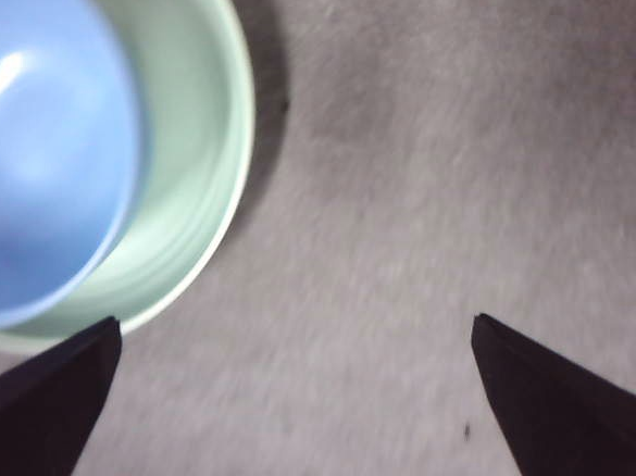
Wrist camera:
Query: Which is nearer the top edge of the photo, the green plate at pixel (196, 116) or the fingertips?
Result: the green plate at pixel (196, 116)
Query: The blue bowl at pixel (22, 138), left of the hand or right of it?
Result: left
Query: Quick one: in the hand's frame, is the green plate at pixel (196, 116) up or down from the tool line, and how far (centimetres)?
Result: 3.2 centimetres up
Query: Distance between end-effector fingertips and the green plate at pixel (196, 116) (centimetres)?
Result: approximately 13.7 centimetres
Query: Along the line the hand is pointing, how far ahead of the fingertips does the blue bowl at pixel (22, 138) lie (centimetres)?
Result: approximately 12.9 centimetres
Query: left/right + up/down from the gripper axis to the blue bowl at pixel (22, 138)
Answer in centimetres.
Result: 13.2 centimetres left; 2.0 centimetres up
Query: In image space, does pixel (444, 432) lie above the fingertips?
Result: no
